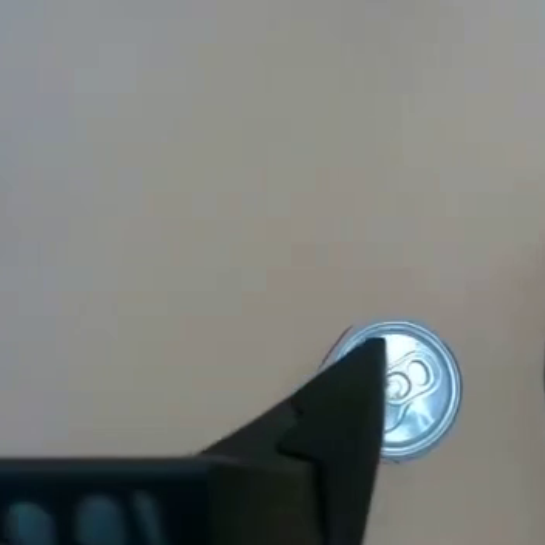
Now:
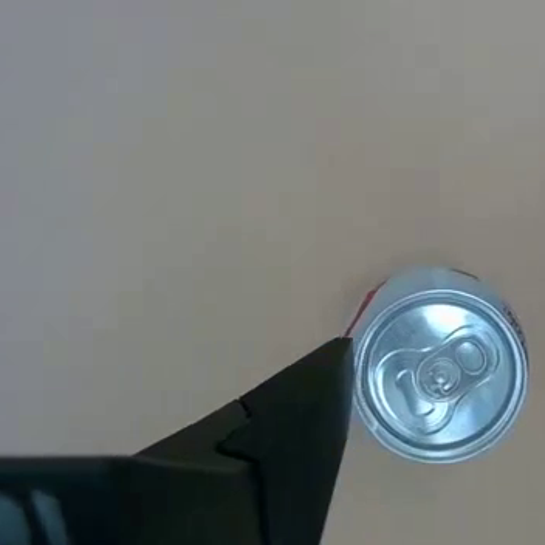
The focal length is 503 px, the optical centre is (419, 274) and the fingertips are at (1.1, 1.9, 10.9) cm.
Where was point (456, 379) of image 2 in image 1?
[407, 390]
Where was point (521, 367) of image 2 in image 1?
[454, 384]
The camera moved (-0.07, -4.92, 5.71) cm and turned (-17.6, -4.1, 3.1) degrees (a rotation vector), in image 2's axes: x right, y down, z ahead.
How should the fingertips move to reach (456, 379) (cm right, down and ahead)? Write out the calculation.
Same point in image 1: (407, 390)
Lens distortion: small
Corrected for the turn = (407, 390) rotated by (17.6, 4.1, -3.1) degrees = (445, 233)
Disparity in y = 233 - 379 = -146 px
Pixels from centre = 233 - 274 = -41 px
Depth = (focal length * move down - pixels from centre * move ahead) / disparity = (503 * (-4.92) - (-41) * 5.71) / (-146) = (-2474.76 - (-234.11)) / (-146) = -2240.65 / (-146) = 15.3 cm
Right of the camera = (x - centre x) * depth / focal length = (456 - 419) * 15.3 / 503 = 1.1 cm
Down from the camera = (y - centre y) * depth / focal length = (379 - 274) * 15.3 / 503 = 3.2 cm
Offset = (right, down, depth) - fingertips = (1.1, 3.2, 15.3) - (1.1, 1.9, 10.9) = (0.0, 1.3, 4.4) cm
Would the fingertips close on that exact spot? no
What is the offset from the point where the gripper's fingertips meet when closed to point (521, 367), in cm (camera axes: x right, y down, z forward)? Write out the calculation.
Same point in image 1: (454, 384)
Lens distortion: small
Corrected for the turn = (454, 384) rotated by (17.6, 4.1, -3.1) degrees = (491, 225)
Disparity in y = 225 - 367 = -142 px
Pixels from centre = 225 - 274 = -49 px
Depth = (focal length * move down - pixels from centre * move ahead) / disparity = (503 * (-4.92) - (-49) * 5.71) / (-142) = (-2474.76 - (-279.79)) / (-142) = -2194.97 / (-142) = 15.5 cm
Right of the camera = (x - centre x) * depth / focal length = (521 - 419) * 15.5 / 503 = 3.1 cm
Down from the camera = (y - centre y) * depth / focal length = (367 - 274) * 15.5 / 503 = 2.9 cm
Offset = (right, down, depth) - fingertips = (3.1, 2.9, 15.5) - (1.1, 1.9, 10.9) = (2.0, 1.0, 4.6) cm
Would the fingertips close on that exact spot? no
